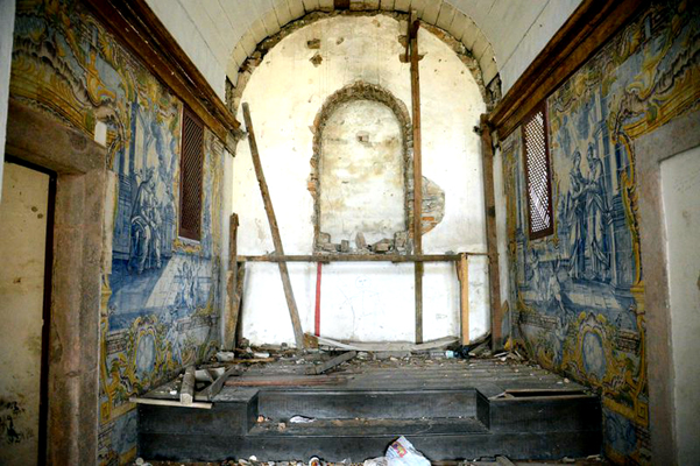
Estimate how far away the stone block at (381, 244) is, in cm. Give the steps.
Edges: (371, 245), (393, 245)
Physical size ≈ 33.2 cm
Apparent size = 393 − 371 = 22 px
Focal length ≈ 410 px
Distance = focal length × physical size / apparent size = 410 × 33.2 / 22 = 618.7 cm
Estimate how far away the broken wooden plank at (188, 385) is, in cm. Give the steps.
Edges: (189, 366), (185, 405)
Physical size ≈ 35.3 cm
Apparent size = √((189 − 185)² + (405 − 366)²) = 39 px
Distance = focal length × physical size / apparent size = 410 × 35.3 / 39 = 371.1 cm
